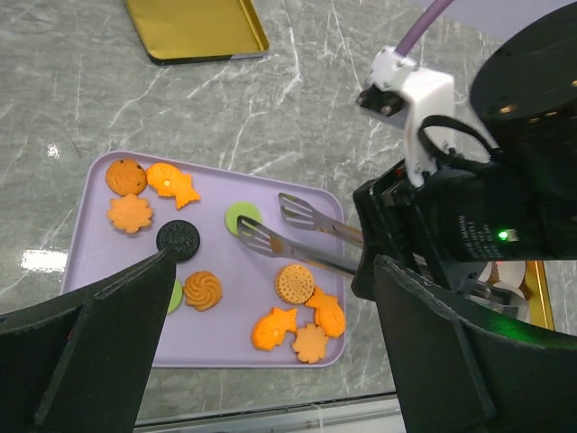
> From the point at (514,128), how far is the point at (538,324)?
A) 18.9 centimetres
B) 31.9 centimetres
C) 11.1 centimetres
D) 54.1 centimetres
D)
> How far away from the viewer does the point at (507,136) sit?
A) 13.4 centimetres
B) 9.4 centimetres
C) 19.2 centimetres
A)
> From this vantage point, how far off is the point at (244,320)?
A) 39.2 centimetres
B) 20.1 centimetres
A)
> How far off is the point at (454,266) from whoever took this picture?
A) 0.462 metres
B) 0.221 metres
B)
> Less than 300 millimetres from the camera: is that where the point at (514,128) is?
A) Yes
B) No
A)
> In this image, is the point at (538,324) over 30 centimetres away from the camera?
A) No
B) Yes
B)
